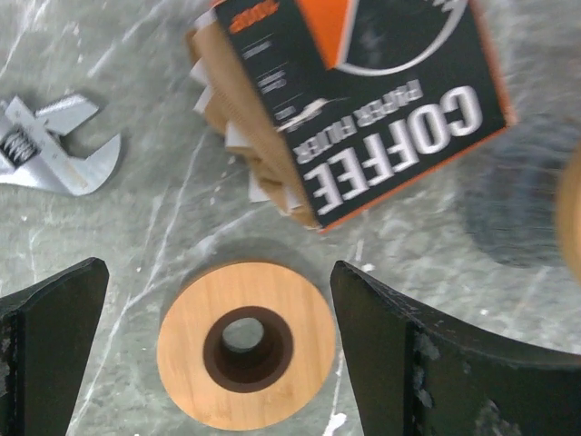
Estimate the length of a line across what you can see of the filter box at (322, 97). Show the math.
Physical size ≈ 15.9 cm
Edges: (220, 131), (491, 44)
Size in the image = √((491 − 220)² + (131 − 44)²) = 285 px
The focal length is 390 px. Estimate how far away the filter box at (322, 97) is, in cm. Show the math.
Distance from the camera = focal length × physical size / size in the image = 390 × 15.9 / 285 = 21.8 cm
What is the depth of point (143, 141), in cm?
25.0
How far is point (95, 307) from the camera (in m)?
0.14
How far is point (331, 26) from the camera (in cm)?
20.0
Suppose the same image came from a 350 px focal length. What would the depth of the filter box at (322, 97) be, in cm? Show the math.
Distance from the camera = focal length × physical size / size in the image = 350 × 15.9 / 285 = 19.5 cm
